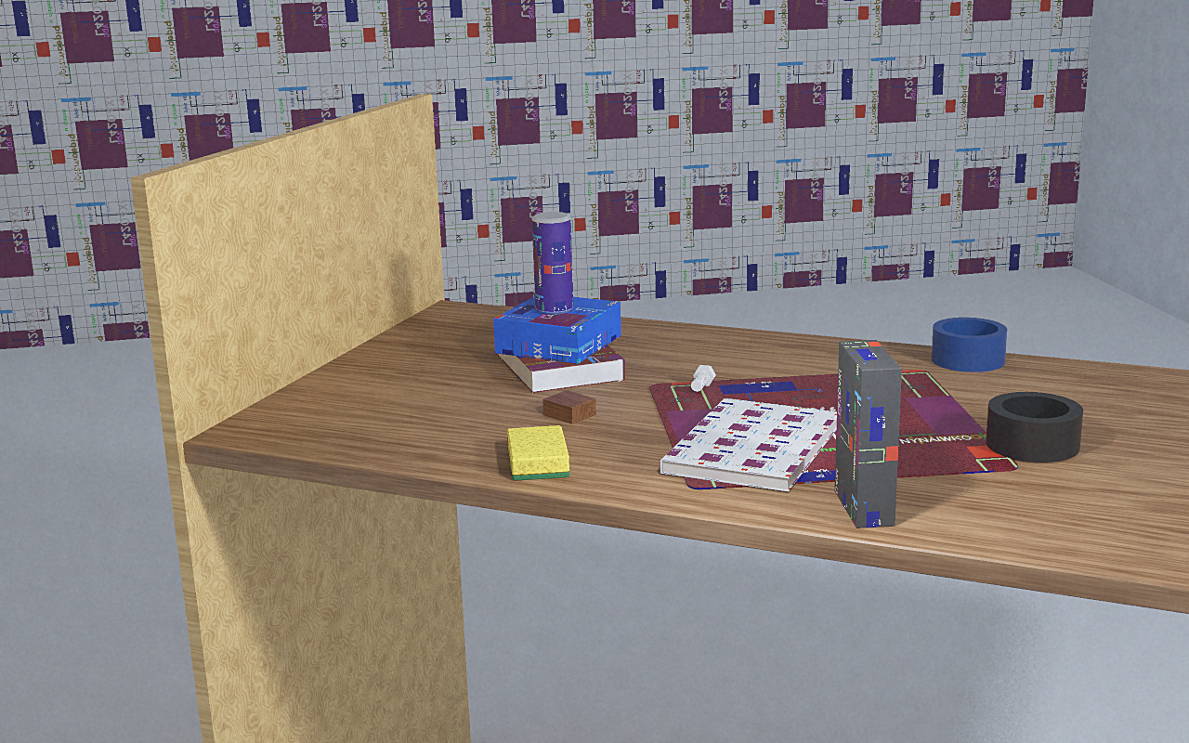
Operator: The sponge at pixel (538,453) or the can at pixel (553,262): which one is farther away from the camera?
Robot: The can
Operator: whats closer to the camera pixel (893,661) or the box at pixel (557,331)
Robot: The box at pixel (557,331)
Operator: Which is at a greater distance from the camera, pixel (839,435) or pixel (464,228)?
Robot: Pixel (464,228)
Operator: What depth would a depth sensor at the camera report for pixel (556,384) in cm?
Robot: Around 197 centimeters
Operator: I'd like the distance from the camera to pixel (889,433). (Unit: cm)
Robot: Around 150 centimeters
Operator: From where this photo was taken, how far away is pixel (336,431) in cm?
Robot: Around 184 centimeters
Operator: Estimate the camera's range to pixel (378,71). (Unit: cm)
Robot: Around 501 centimeters
